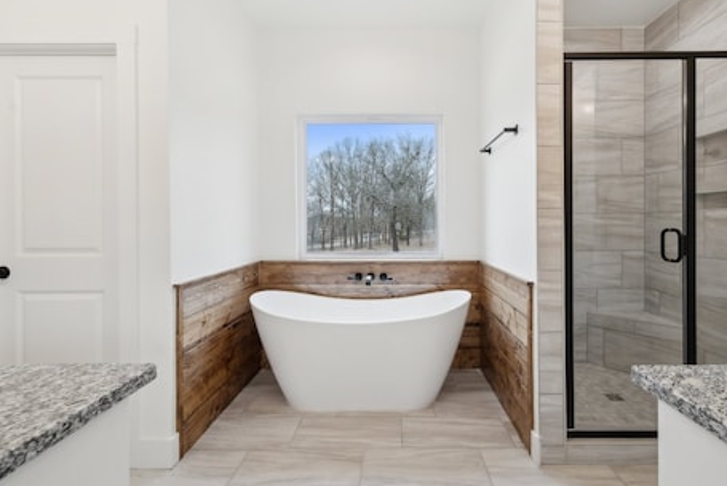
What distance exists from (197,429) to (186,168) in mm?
1336

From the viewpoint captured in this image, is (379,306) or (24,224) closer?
(24,224)

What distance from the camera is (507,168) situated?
249cm

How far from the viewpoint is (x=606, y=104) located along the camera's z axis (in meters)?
2.22

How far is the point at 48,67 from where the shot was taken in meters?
2.18

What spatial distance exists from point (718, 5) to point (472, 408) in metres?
2.83

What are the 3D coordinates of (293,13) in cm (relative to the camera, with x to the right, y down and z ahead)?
(-49, -163, 307)

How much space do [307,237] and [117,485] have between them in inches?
105

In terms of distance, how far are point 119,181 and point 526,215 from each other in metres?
1.95

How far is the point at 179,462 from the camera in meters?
2.21

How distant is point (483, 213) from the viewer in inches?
126

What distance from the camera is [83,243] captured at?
222cm

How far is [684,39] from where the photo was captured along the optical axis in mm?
2689

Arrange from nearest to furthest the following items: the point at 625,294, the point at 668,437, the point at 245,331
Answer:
the point at 668,437 < the point at 625,294 < the point at 245,331

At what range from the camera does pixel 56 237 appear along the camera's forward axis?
2.23 meters

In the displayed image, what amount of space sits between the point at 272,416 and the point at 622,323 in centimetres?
207

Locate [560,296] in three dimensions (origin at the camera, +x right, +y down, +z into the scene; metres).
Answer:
(0.93, 0.25, 2.01)

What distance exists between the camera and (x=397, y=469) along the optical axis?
81.5 inches

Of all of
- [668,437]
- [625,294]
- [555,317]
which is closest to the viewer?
[668,437]

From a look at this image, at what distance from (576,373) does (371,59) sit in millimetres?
2540

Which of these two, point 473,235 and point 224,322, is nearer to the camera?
point 224,322

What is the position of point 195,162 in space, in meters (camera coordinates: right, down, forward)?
(-0.88, -0.43, 2.38)

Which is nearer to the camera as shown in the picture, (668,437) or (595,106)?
(668,437)
